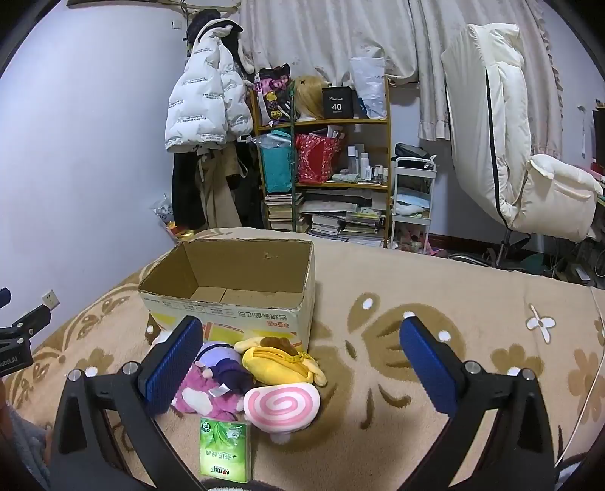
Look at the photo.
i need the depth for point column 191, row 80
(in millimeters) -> About 789 millimeters
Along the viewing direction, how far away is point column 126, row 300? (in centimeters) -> About 43.9 centimeters
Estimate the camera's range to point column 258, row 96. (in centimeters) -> About 99.0 centimeters
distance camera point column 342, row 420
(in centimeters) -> About 21.8 centimeters
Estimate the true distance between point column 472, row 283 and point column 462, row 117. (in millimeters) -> About 701 millimeters
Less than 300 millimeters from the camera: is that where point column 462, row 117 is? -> No
